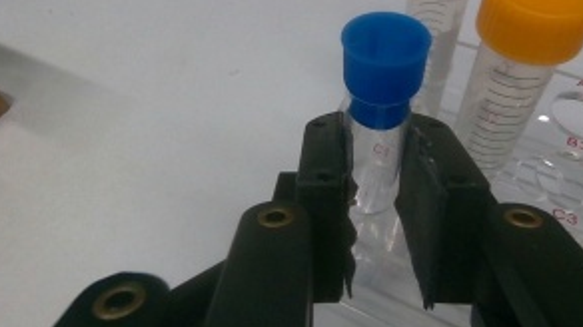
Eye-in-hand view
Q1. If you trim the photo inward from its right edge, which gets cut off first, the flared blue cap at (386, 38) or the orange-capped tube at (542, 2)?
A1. the orange-capped tube

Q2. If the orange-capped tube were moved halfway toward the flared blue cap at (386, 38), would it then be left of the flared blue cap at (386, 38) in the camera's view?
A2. no

